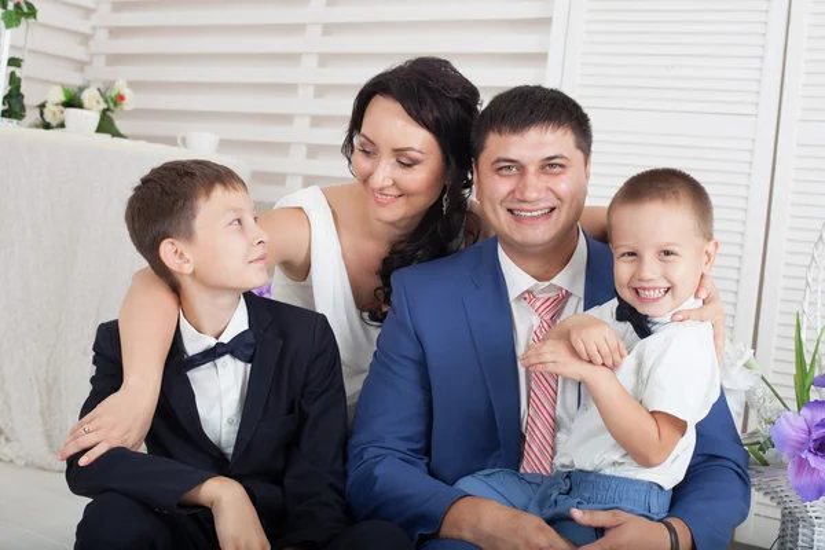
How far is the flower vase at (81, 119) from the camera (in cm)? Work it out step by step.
Opposite edges: (64, 121), (99, 121)
Real span: about 11.7 cm
Span in pixels = 99 - 64 = 35 px
Focal length: about 960 px
Depth = focal length * real span / span in pixels = 960 * 11.7 / 35 = 320.9 cm
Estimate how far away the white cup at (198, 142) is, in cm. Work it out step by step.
Opposite edges: (176, 138), (218, 145)
Real span: about 15.0 cm
Span in pixels = sqrt((218 - 176)^2 + (145 - 138)^2) = 43 px
Depth = focal length * real span / span in pixels = 960 * 15.0 / 43 = 334.9 cm
